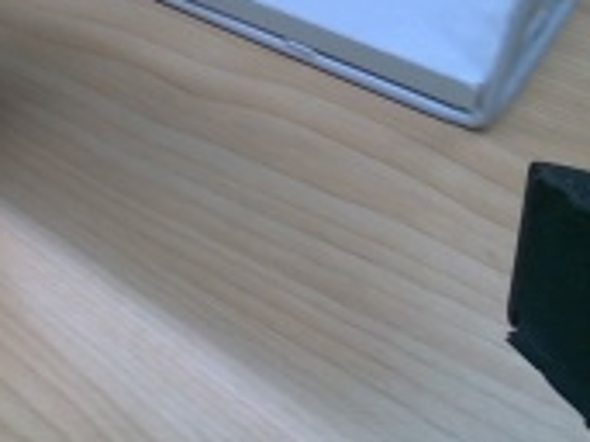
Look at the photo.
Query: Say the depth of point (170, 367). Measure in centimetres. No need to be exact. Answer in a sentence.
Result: The estimated depth of point (170, 367) from the camera is 18 cm.
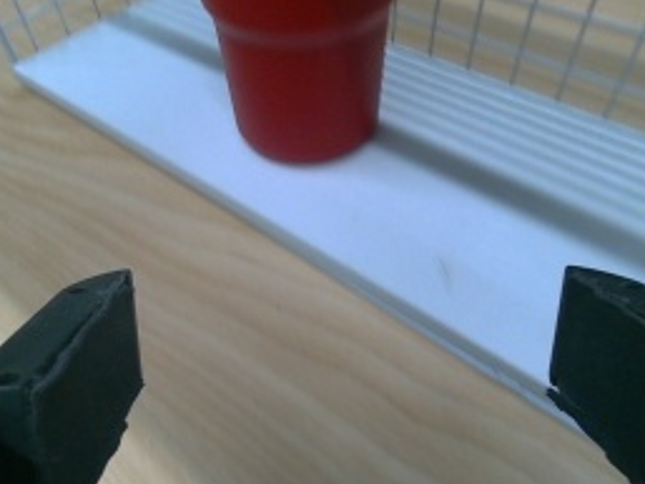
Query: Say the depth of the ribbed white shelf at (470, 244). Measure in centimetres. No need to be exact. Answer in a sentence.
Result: The estimated depth of the ribbed white shelf at (470, 244) from the camera is 26 cm.
